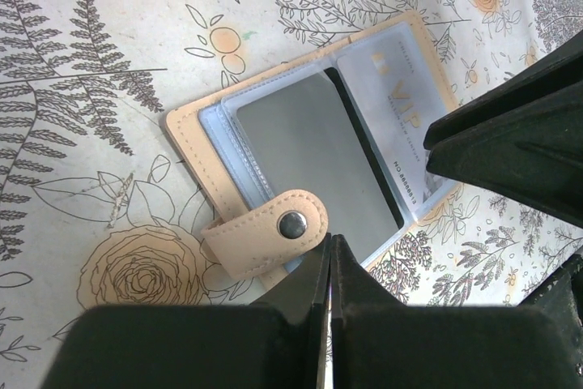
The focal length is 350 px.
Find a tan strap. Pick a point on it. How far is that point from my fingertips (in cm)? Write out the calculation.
Where the fingertips would meet: pixel (331, 242), depth ≈ 14.9 cm
Tan strap: pixel (248, 243), depth ≈ 12.1 cm
Forward = object depth - fingertip depth = 12.1 - 14.9 = -2.8 cm
Right of the fingertips ≈ -2.9 cm
Down from the fingertips ≈ -0.3 cm
Straight-line distance = √(forward² + right² + down²) = √((-2.8)² + (-2.9)² + (-0.3)²) = 4.0 cm
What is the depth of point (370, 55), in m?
0.177
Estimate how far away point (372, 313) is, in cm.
3.3
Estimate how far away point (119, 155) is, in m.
0.119
